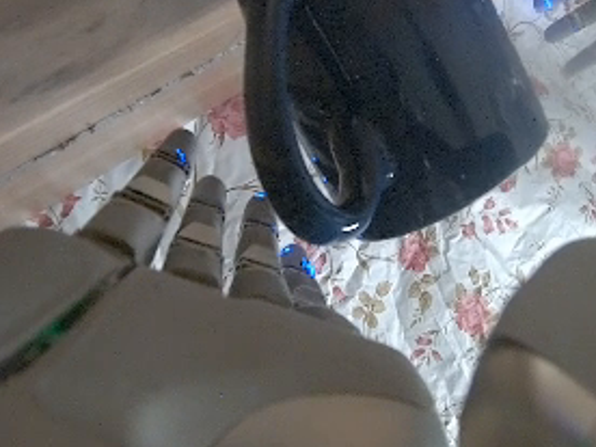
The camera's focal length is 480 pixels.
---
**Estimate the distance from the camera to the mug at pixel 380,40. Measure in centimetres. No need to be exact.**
about 13 cm

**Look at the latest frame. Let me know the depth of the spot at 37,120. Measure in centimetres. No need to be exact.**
about 22 cm

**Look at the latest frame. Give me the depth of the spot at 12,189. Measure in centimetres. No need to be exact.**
about 32 cm

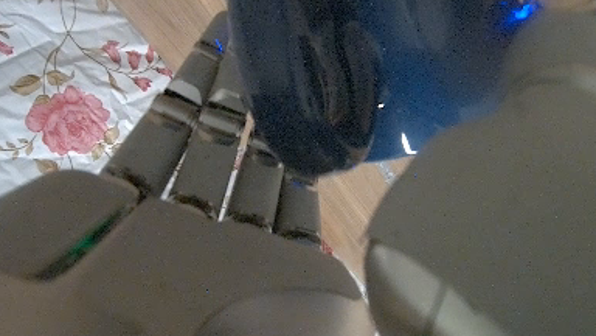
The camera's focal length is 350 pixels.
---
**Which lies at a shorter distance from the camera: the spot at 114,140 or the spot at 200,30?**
the spot at 200,30

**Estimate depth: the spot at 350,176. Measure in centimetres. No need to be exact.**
about 47 cm

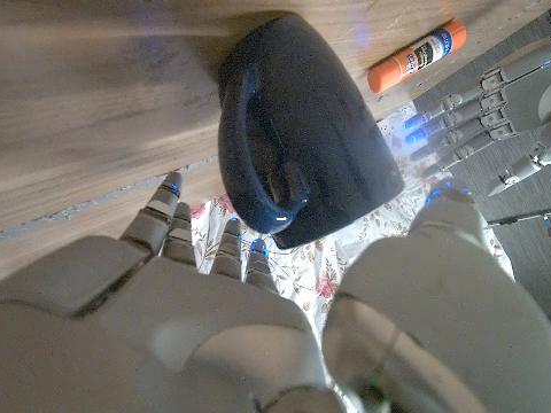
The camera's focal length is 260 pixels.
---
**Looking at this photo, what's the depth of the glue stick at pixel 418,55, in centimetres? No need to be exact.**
about 30 cm

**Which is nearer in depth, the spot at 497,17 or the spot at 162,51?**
the spot at 162,51

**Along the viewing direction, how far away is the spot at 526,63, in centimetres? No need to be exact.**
about 32 cm

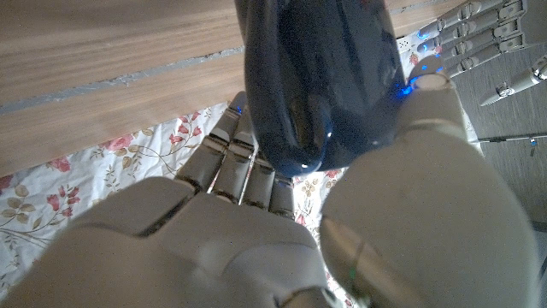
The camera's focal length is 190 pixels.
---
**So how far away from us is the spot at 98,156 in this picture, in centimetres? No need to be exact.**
about 41 cm

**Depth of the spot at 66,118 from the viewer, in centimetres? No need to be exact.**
about 25 cm

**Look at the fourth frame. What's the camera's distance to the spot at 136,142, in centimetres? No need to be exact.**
about 44 cm

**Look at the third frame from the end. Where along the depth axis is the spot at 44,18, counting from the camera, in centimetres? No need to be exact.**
about 40 cm

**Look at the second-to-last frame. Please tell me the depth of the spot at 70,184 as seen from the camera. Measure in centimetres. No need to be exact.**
about 17 cm

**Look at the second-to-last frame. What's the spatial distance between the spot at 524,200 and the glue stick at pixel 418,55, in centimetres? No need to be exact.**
about 188 cm

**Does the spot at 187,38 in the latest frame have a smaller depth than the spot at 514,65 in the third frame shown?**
yes

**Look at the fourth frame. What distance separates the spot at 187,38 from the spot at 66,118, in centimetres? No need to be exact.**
about 20 cm

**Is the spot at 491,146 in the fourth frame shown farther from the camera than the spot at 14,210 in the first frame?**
yes

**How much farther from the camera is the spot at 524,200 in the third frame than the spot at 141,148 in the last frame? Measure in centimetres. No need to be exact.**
119 cm

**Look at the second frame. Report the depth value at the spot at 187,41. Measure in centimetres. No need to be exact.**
about 42 cm

